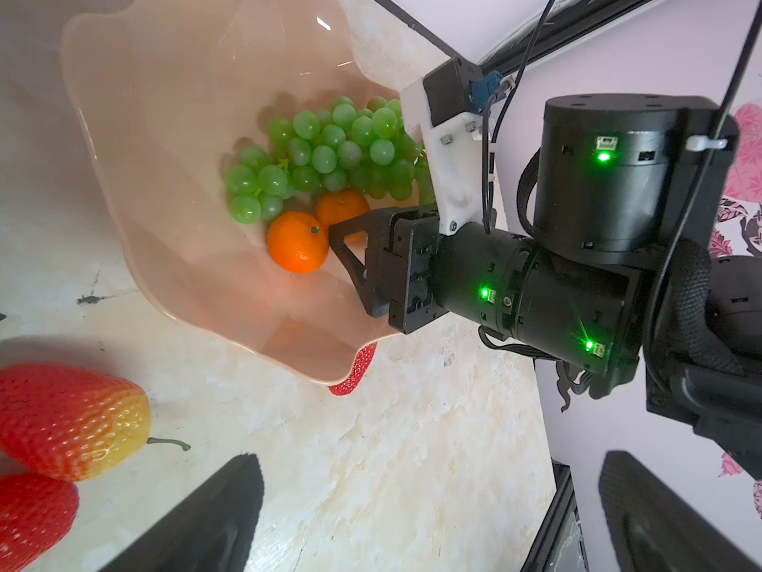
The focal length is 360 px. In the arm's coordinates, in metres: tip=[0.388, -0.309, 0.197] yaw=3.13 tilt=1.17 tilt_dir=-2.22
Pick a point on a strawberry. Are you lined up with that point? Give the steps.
Strawberry: pixel (65, 418)
Going straight down, the gripper lands at: (158, 448)
Error right in the picture ≈ -0.046 m
Error up in the picture ≈ 0.014 m
Picture right, in the arm's axes = (cos(yaw), sin(yaw)) = (cos(3.13), sin(3.13)) = (-1.000, 0.012)
Picture up, in the arm's axes = (-sin(yaw), cos(yaw)) = (-0.012, -1.000)
Move = error right * picture right + error up * picture up = -0.046 * (-1.000, 0.012) + 0.014 * (-0.012, -1.000) = (0.046, -0.015) m
Goal = tip + move = (0.388, -0.309) + (0.046, -0.015) = (0.434, -0.324) m
Distance to move = sqrt(0.046^2 + (-0.015)^2) = 0.048 m
Lined up (within 0.02 m)? 0.048 >= 0.02, so no
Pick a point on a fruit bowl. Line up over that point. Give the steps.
Fruit bowl: pixel (216, 55)
Going straight down, the gripper lands at: (158, 448)
Error right in the picture ≈ -0.029 m, after correcting for the viewing angle (in raw pixels, the point is right of the landing spot)
Error up in the picture ≈ 0.214 m
Picture right, in the arm's axes = (cos(yaw), sin(yaw)) = (cos(3.13), sin(3.13)) = (-1.000, 0.012)
Picture up, in the arm's axes = (-sin(yaw), cos(yaw)) = (-0.012, -1.000)
Move = error right * picture right + error up * picture up = -0.029 * (-1.000, 0.012) + 0.214 * (-0.012, -1.000) = (0.026, -0.214) m
Goal = tip + move = (0.388, -0.309) + (0.026, -0.214) = (0.414, -0.523) m
Distance to move = sqrt(0.026^2 + (-0.214)^2) = 0.216 m
Lined up before the move (within 0.02 m)? 0.216 >= 0.02, so no
